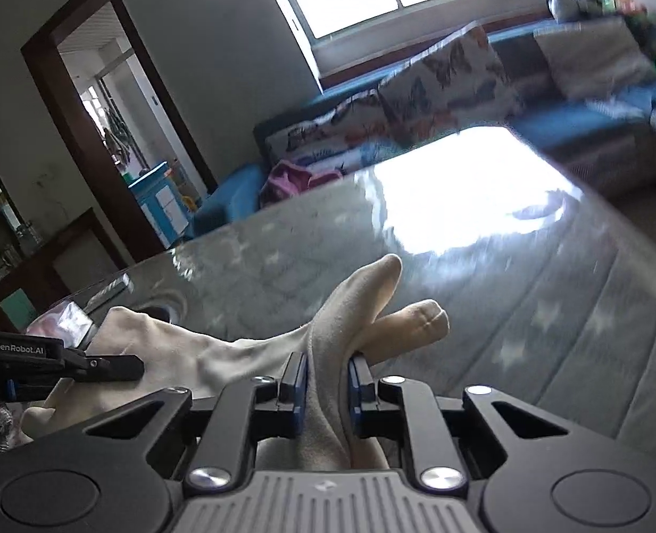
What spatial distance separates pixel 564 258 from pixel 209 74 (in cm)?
213.4

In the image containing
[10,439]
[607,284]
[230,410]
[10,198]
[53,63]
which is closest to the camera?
[230,410]

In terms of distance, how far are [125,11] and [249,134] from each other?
1.111m

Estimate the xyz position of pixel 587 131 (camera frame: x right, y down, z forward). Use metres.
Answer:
(0.951, -0.495, 1.167)

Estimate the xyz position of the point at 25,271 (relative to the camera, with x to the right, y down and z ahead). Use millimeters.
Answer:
(-1942, 32, 2010)

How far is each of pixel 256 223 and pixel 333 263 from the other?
0.878 ft

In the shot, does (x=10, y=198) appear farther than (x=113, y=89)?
No

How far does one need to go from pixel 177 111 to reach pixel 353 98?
40.19 inches

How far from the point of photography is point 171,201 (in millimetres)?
3440

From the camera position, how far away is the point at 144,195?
301.9cm

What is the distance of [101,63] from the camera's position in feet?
11.402

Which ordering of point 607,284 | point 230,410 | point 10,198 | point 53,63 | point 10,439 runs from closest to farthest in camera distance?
point 230,410
point 607,284
point 10,439
point 53,63
point 10,198

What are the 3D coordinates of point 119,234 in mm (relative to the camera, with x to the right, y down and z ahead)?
(-1428, -218, 2462)

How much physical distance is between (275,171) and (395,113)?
2.046 ft

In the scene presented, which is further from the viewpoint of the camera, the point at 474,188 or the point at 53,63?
the point at 53,63

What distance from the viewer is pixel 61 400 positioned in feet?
0.675

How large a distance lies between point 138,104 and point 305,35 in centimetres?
240.7

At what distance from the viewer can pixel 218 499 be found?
0.164 feet

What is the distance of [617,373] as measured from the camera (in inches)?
6.69

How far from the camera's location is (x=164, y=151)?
4.081m

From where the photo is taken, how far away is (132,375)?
9.22 inches

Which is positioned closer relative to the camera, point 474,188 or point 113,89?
point 474,188

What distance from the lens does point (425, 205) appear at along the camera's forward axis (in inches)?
17.31
